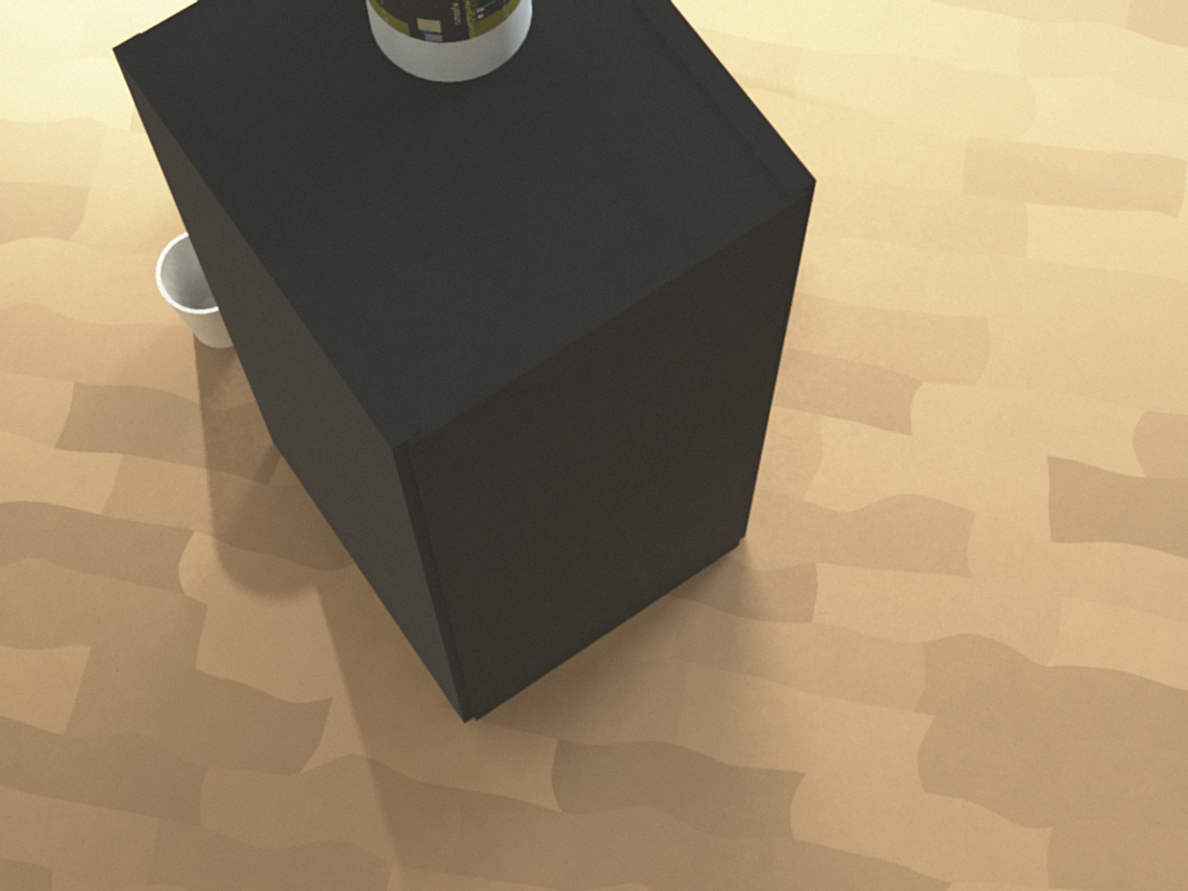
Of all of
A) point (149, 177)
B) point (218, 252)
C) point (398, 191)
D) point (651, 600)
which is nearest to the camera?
point (398, 191)

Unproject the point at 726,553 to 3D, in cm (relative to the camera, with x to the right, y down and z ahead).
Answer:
(10.4, 8.5, 170.4)

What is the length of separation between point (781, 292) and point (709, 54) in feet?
0.504

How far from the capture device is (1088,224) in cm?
180.4

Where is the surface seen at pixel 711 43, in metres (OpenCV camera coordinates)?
(0.101, -0.346, 1.865)

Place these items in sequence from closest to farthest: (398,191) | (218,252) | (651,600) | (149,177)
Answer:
(398,191), (218,252), (651,600), (149,177)

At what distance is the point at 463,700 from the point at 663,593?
0.189m

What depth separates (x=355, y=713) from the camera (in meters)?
1.663

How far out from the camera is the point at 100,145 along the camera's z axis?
6.015 ft

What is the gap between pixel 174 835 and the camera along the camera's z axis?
1.631 meters

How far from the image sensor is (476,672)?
154.0 cm

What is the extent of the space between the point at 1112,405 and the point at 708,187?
713mm

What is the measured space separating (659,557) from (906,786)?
26.3 cm

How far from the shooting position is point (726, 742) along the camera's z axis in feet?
5.425

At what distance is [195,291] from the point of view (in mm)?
1761

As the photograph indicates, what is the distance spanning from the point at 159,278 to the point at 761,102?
0.531 meters

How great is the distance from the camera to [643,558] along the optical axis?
156.1 centimetres

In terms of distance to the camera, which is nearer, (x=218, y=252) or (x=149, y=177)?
(x=218, y=252)

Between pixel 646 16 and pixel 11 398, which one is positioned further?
pixel 11 398

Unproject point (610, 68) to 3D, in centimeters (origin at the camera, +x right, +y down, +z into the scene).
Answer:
(0.9, -20.2, 116.4)

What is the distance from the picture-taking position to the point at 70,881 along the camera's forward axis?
161.9cm

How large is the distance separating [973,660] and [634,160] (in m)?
0.675

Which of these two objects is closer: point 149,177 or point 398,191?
point 398,191
